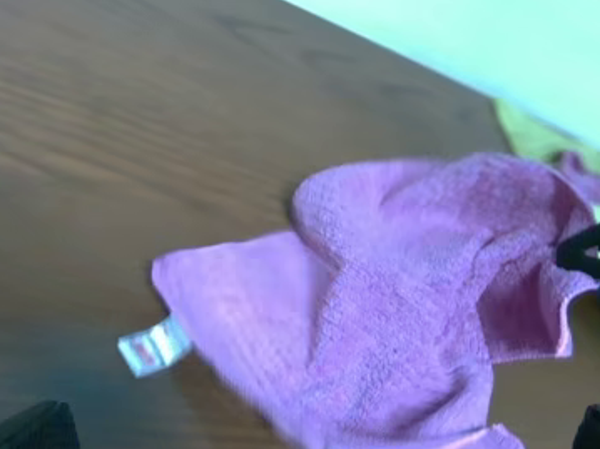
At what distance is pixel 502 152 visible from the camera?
2.280 ft

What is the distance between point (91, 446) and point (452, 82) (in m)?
0.662

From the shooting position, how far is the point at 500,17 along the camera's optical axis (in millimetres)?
713

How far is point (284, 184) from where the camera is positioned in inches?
16.73

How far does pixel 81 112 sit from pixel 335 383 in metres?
0.239

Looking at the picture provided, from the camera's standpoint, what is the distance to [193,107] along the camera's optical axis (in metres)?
0.426

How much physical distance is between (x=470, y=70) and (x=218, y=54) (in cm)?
42.6

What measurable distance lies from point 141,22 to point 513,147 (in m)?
0.497

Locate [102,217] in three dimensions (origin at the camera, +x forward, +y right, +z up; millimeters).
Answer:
(321, -115, 4)

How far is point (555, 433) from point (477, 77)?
0.529 meters

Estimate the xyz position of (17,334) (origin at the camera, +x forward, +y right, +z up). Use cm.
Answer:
(25.6, -13.2, -5.2)

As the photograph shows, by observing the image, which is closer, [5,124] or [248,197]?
[5,124]

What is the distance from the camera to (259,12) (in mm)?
579

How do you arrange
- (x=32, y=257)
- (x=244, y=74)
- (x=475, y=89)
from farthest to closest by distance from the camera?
(x=475, y=89) > (x=244, y=74) > (x=32, y=257)

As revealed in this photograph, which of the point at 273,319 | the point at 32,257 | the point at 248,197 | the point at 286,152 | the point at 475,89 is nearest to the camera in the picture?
the point at 32,257

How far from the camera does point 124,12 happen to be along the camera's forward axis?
1.497 feet

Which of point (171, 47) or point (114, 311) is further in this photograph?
point (171, 47)

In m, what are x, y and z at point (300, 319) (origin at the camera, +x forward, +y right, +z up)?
(0.339, 0.000, -0.060)

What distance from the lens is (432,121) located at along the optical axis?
63.8 centimetres

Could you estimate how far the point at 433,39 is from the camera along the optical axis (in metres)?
0.719

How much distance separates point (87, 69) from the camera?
0.391 m

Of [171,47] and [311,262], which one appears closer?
[311,262]

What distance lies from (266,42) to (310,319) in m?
0.321
